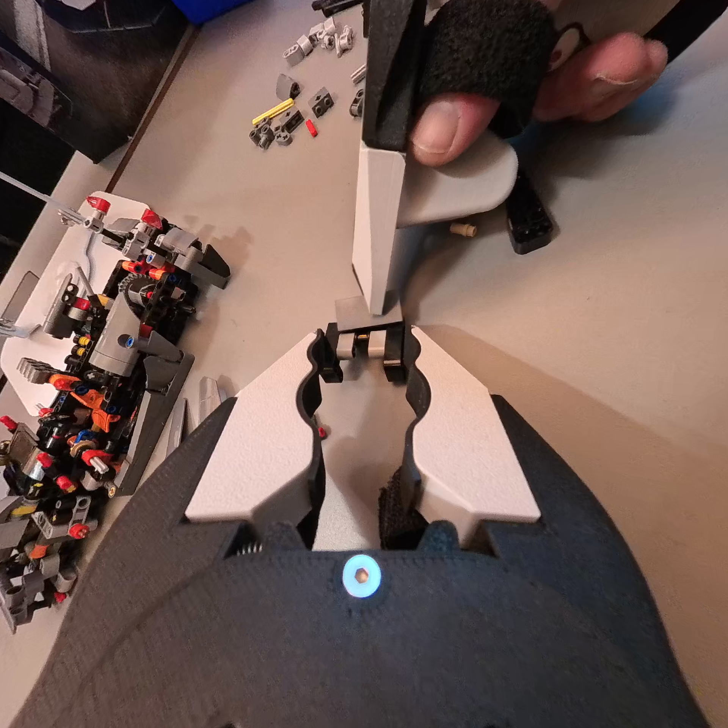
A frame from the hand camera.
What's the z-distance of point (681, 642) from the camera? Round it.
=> Maybe 4 in.
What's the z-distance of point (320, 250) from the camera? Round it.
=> Maybe 8 in.
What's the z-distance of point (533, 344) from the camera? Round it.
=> Maybe 5 in.
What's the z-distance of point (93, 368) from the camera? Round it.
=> Maybe 8 in.
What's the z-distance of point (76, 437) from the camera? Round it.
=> Maybe 8 in.
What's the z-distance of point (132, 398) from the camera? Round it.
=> Maybe 8 in.
